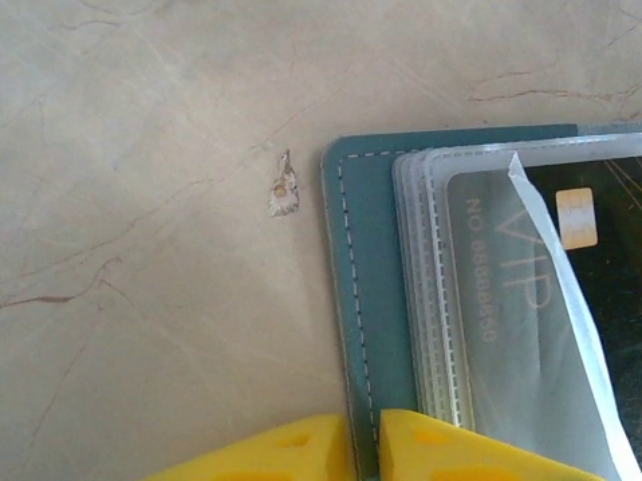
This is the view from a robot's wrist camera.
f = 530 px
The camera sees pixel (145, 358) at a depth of 8.4 cm.
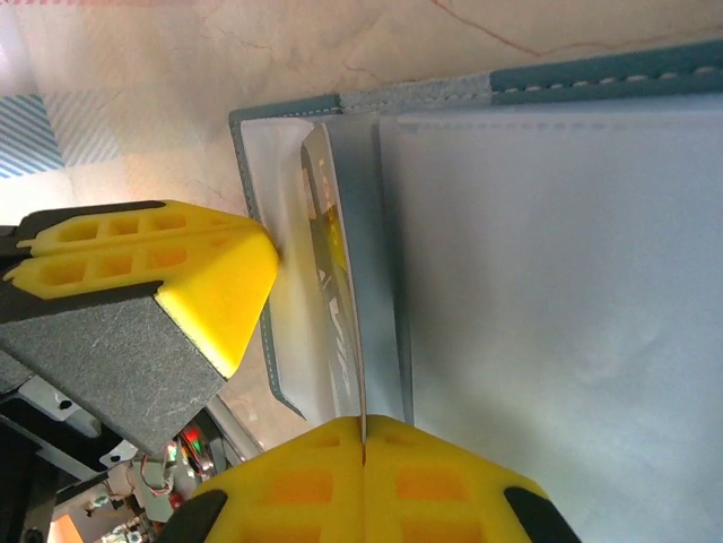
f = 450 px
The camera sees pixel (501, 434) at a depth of 8.9 cm.
